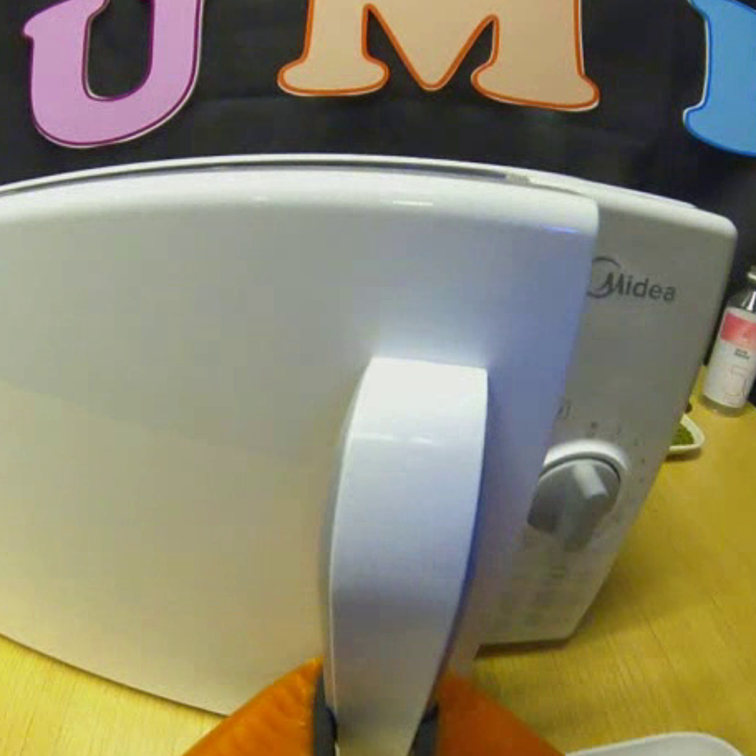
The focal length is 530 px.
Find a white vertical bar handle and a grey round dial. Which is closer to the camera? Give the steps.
White vertical bar handle: at (405, 549), depth ≈ 6.8 cm
Grey round dial: at (579, 484), depth ≈ 16.1 cm
Compare the depths: 6.8 < 16.1
Closer: white vertical bar handle
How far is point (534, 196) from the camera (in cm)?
6.7
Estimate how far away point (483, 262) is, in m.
0.07
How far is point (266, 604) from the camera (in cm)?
12.3
